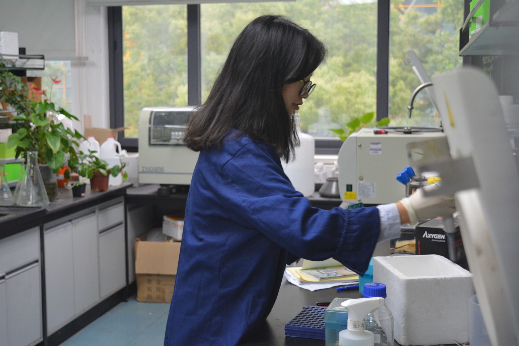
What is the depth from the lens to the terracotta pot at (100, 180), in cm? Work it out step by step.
Opposite edges: (98, 171), (98, 191)
Real size across the view ≈ 12.8 cm
Apparent size = 191 - 171 = 20 px
Focal length ≈ 480 px
Depth = focal length * real size / apparent size = 480 * 12.8 / 20 = 307.2 cm
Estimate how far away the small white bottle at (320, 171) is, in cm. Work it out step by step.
Opposite edges: (319, 162), (320, 184)
Real size across the view ≈ 15.3 cm
Apparent size = sqrt((320 - 319)^2 + (184 - 162)^2) = 22 px
Depth = focal length * real size / apparent size = 480 * 15.3 / 22 = 333.8 cm
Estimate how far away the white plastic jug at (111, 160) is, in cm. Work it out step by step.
Opposite edges: (109, 136), (111, 185)
Real size across the view ≈ 35.0 cm
Apparent size = sqrt((111 - 109)^2 + (185 - 136)^2) = 49 px
Depth = focal length * real size / apparent size = 480 * 35.0 / 49 = 342.9 cm
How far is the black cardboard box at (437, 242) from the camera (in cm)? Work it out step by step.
Opposite edges: (415, 239), (462, 239)
Real size across the view ≈ 14.4 cm
Apparent size = 462 - 415 = 47 px
Depth = focal length * real size / apparent size = 480 * 14.4 / 47 = 147.1 cm
